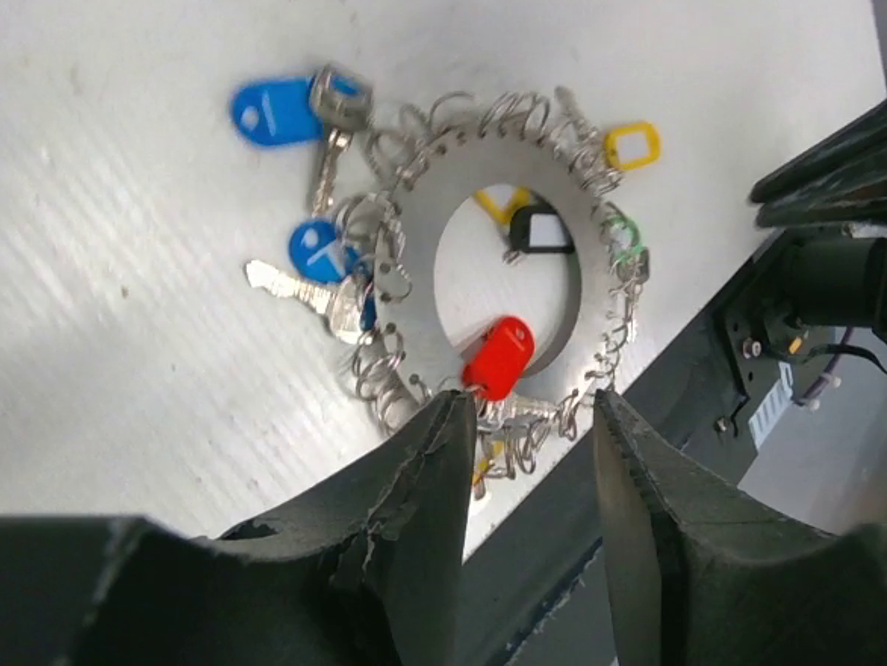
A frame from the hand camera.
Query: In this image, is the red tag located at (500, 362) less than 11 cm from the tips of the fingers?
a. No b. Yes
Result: a
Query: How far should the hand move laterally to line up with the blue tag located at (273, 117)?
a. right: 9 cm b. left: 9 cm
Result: b
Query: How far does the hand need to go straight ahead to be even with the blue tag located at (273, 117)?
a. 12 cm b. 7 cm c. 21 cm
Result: a
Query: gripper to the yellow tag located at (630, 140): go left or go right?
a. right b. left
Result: a
